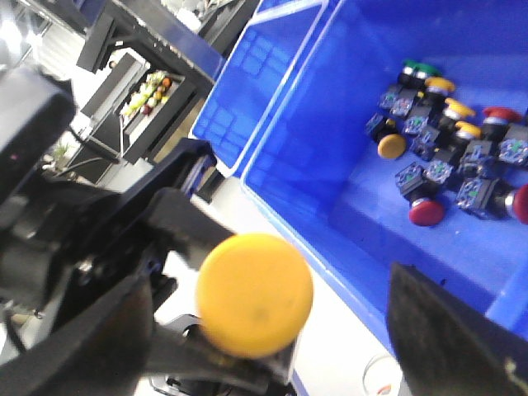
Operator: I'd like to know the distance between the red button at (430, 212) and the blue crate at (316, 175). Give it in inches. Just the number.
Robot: 7.8
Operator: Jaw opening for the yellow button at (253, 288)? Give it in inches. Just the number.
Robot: 1.4
